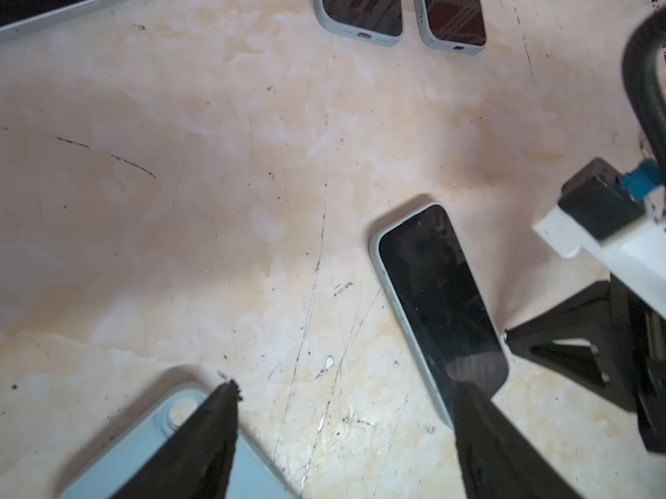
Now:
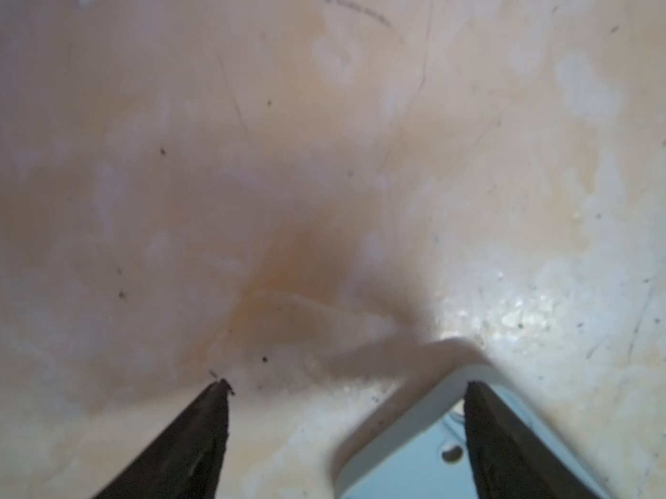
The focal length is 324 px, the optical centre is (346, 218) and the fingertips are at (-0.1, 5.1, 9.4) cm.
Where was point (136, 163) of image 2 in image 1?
out of view
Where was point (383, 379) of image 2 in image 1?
[119, 400]
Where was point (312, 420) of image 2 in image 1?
[48, 441]
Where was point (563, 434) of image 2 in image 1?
[254, 436]
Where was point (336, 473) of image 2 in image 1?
[61, 491]
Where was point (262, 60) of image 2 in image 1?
[65, 183]
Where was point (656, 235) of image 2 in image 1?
[305, 301]
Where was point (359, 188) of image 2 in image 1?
[120, 263]
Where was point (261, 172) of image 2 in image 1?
[47, 247]
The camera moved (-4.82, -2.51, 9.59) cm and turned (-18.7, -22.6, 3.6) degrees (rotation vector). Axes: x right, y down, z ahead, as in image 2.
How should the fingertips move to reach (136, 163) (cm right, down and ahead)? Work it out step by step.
Same point in image 1: out of view, so can't triangulate
Depth ≈ 9.9 cm
Right of the camera = (x - centre x) × depth / focal length = (136 - 346) × 9.9 / 324 = -6.4 cm
Down from the camera = (y - centre y) × depth / focal length = (163 - 218) × 9.9 / 324 = -1.7 cm
From the fingertips = (right, down, depth) - fingertips = (-6.4, -1.7, 9.9) - (-0.1, 5.1, 9.4) = (-6.3, -6.8, 0.5) cm
Is that point where the fingertips would close? no
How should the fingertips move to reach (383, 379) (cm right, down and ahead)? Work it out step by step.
Same point in image 1: (119, 400)
Lens distortion: small
Corrected for the turn = (119, 400) rotated by (18.7, 22.6, -3.6) degrees = (294, 269)
Shift in y = 269 - 379 = -110 px
Pixels from centre = 269 - 218 = 51 px
Depth = (focal length × move down - pixels from centre × move ahead) / shift = (324 × (-2.51) - 51 × 9.59) / (-110) = (-813.24 - 489.09) / (-110) = -1302.33 / (-110) = 11.8 cm
Right of the camera ≈ 1.3 cm
Down from the camera ≈ 5.5 cm
From the fingertips = (right, down, depth) - fingertips = (1.3, 5.5, 11.8) - (-0.1, 5.1, 9.4) = (1.4, 0.4, 2.4) cm
Is that point where the fingertips would close? no
